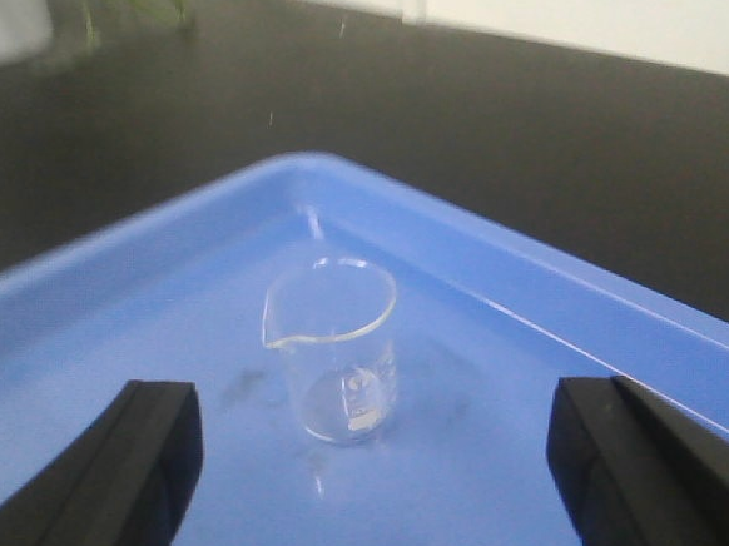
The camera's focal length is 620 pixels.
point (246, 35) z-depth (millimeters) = 721
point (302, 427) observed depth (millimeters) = 257
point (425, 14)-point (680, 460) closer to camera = point (680, 460)
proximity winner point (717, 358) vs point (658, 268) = point (717, 358)
